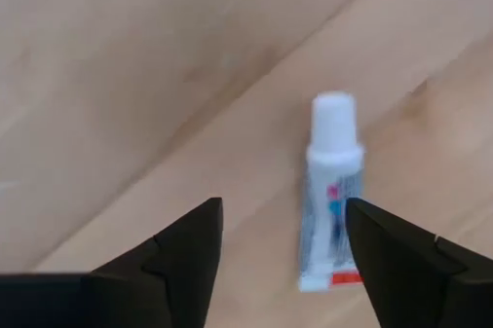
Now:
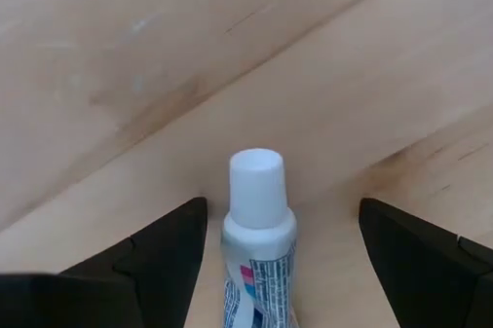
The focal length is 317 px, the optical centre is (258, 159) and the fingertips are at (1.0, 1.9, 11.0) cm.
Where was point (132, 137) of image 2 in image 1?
[223, 103]
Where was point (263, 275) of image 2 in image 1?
[345, 189]
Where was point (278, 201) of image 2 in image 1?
[350, 131]
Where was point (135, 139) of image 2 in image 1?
[226, 104]
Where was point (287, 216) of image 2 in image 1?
[357, 139]
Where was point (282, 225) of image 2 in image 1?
[353, 149]
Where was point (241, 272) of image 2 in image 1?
[326, 191]
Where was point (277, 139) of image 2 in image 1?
[337, 83]
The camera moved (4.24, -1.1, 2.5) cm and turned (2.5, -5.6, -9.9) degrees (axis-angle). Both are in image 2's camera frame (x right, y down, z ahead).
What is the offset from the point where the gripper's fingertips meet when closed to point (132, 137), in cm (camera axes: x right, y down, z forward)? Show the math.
Match in image 1: (223, 103)
Lens distortion: small
Without the rotation = (223, 103) rotated by (-2.5, 5.6, 9.9) degrees = (263, 115)
Shift in x = 263 - 132 = 131 px
Pixels from centre = 263 - 258 = 5 px
Depth = (focal length * move right - pixels from centre * move ahead) / shift = (317 * 4.24 - 5 * 2.5) / 131 = (1344.08 - 12.5) / 131 = 1331.58 / 131 = 10.2 cm
Right of the camera = (x - centre x) * depth / focal length = (132 - 258) * 10.2 / 317 = -4.1 cm
Down from the camera = (y - centre y) * depth / focal length = (137 - 159) * 10.2 / 317 = -0.7 cm
Offset = (right, down, depth) - fingertips = (-4.1, -0.7, 10.2) - (1.0, 1.9, 11.0) = (-5.1, -2.6, -0.8) cm
Would closing now pinch that exact spot? no
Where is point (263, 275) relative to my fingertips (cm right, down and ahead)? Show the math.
Match in image 1: (345, 189)
Lens distortion: small
Without the rotation = (345, 189) rotated by (-2.5, 5.6, 9.9) degrees = (372, 222)
Shift in x = 372 - 263 = 109 px
Pixels from centre = 372 - 258 = 114 px
Depth = (focal length * move right - pixels from centre * move ahead) / shift = (317 * 4.24 - 114 * 2.5) / 109 = (1344.08 - 285) / 109 = 1059.08 / 109 = 9.7 cm
Right of the camera = (x - centre x) * depth / focal length = (263 - 258) * 9.7 / 317 = 0.2 cm
Down from the camera = (y - centre y) * depth / focal length = (275 - 159) * 9.7 / 317 = 3.5 cm
Offset = (right, down, depth) - fingertips = (0.2, 3.5, 9.7) - (1.0, 1.9, 11.0) = (-0.8, 1.6, -1.3) cm
Would closing now pinch that exact spot? maybe
